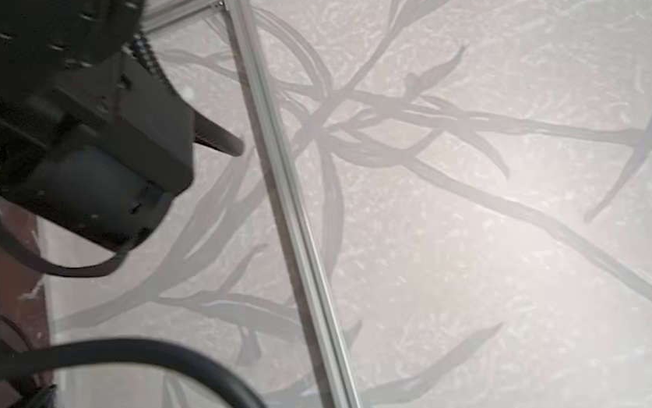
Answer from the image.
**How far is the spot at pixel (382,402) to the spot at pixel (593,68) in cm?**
49.5 centimetres.

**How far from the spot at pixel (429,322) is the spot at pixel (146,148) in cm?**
56.5 centimetres.

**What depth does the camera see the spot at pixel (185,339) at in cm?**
75.3 centimetres.

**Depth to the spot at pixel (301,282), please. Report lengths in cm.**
74.2 centimetres.

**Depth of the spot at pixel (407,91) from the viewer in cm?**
76.4 centimetres.

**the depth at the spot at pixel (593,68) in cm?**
72.8 centimetres.

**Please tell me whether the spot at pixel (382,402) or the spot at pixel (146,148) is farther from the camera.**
The spot at pixel (382,402).

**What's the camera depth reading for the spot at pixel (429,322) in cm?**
71.3 centimetres.

